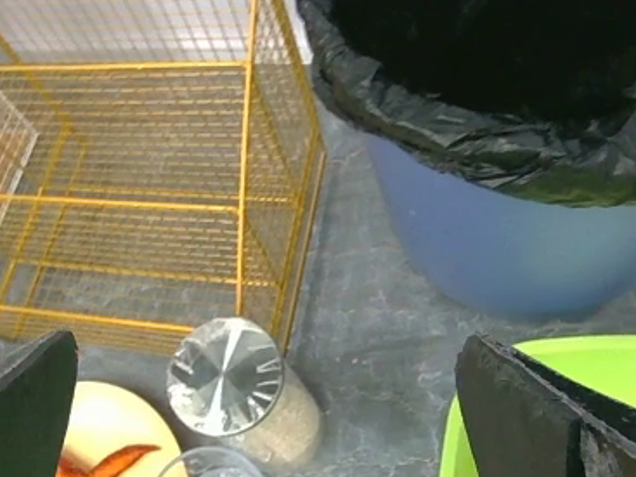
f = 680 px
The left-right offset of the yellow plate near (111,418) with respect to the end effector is 5 inches to the left.
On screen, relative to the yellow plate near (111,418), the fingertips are higher.
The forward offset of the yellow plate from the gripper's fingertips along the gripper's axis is 7 inches.
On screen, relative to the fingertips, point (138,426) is lower.
